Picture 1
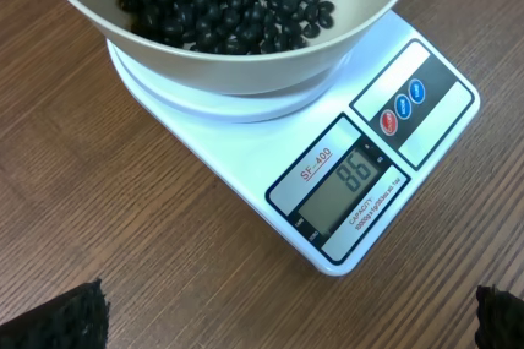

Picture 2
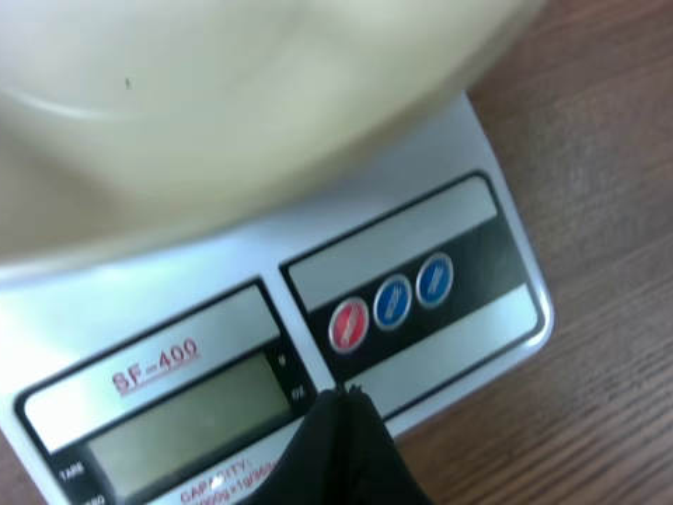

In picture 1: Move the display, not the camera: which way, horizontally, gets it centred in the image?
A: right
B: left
B

